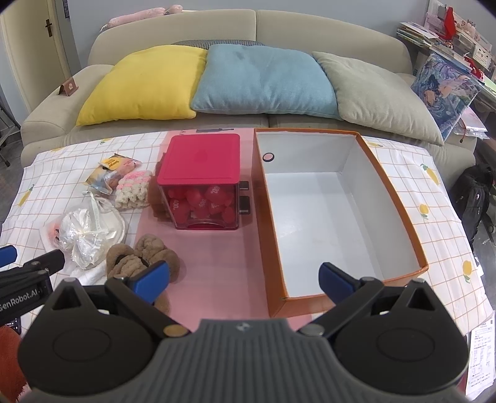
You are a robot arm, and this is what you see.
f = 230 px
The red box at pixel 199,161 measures 11.8 cm across.
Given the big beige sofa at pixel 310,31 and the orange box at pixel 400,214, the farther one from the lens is the big beige sofa.
